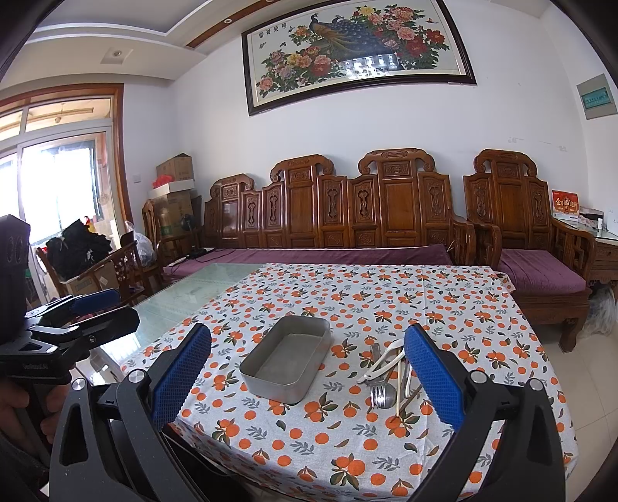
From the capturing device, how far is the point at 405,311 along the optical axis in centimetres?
58.5

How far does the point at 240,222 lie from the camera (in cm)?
199.7

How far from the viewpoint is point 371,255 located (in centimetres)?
138.3

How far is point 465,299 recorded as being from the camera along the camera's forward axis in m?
0.572

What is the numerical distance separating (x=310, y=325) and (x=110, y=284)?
5.157ft

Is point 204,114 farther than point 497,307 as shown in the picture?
Yes

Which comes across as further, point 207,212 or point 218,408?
point 207,212

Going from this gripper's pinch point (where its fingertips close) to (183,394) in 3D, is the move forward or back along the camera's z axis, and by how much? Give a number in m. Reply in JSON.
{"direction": "back", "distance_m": 0.047}

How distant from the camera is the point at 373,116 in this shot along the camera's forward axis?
1393 millimetres

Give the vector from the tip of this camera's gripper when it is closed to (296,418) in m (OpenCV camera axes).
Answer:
(-0.020, 0.223, 0.200)

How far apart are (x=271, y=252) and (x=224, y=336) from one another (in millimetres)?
1157

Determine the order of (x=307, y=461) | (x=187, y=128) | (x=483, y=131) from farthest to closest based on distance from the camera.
(x=187, y=128), (x=483, y=131), (x=307, y=461)

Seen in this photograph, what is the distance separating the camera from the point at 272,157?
1799 millimetres

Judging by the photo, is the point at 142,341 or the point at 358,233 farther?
the point at 358,233

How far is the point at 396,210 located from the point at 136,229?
7.800 ft

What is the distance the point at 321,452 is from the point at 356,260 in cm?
114.7

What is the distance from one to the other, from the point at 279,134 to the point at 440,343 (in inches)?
71.49

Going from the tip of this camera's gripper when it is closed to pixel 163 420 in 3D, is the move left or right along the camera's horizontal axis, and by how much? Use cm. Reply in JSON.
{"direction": "left", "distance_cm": 5.6}

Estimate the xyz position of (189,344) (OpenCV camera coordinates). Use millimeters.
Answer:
(-54, 38, 95)

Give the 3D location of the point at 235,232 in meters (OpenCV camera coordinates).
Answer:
(-0.640, -0.252, 2.032)

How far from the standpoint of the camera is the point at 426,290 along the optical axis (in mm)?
669

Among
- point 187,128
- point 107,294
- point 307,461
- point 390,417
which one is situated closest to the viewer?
point 107,294

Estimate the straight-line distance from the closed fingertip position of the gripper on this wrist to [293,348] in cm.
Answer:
41.6

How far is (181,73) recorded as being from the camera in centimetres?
184.5

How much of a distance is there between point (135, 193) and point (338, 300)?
7.770 ft

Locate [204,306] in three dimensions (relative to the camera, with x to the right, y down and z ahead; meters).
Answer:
(-0.360, 0.160, 0.768)

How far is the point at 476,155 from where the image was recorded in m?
1.177
